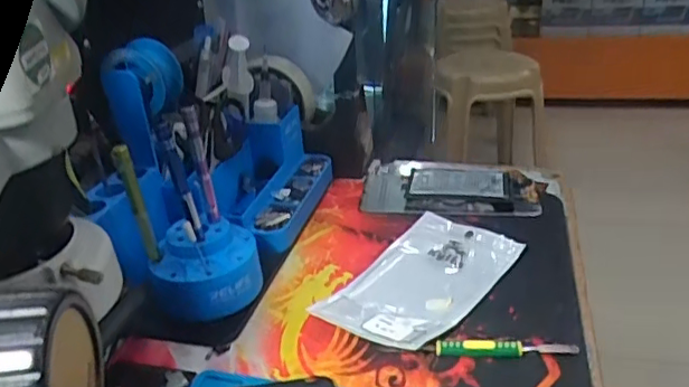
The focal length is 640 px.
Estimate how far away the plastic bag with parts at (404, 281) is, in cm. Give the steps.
Edge pixels: (308, 311), (525, 245)
True span ≈ 16.7 cm
Span in pixels = √((525 - 308)² + (311 - 245)²) = 227 px
Depth = focal length · true span / span in pixels = 640 · 16.7 / 227 = 47.1 cm
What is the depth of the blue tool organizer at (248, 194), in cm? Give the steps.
Edge pixels: (166, 45), (166, 314)
True span ≈ 21.4 cm
Span in pixels = 314 - 45 = 269 px
Depth = focal length · true span / span in pixels = 640 · 21.4 / 269 = 50.9 cm
